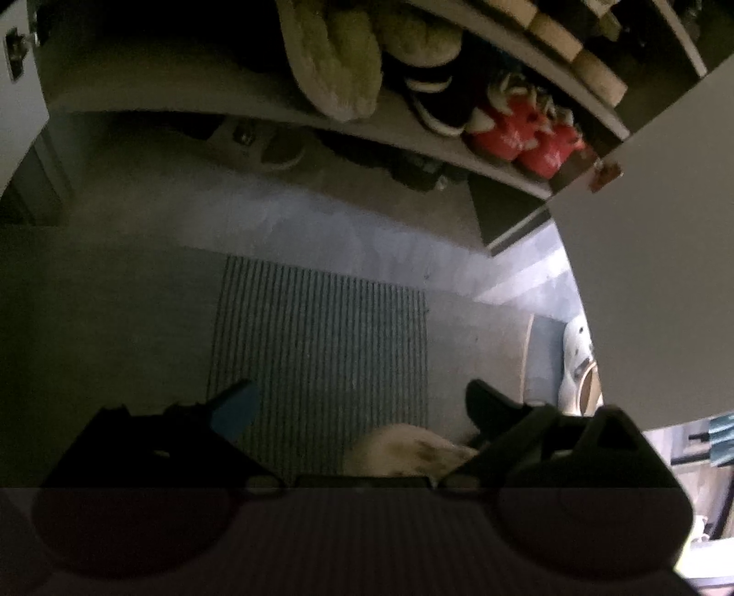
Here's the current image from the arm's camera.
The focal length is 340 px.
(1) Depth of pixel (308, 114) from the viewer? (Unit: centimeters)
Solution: 32.1 centimeters
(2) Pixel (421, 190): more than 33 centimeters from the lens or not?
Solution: yes
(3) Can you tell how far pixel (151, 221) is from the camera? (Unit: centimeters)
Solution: 39.2 centimeters
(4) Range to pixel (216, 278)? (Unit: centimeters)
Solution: 41.0 centimeters
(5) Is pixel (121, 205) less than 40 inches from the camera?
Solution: yes
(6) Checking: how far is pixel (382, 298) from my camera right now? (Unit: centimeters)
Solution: 50.3 centimeters
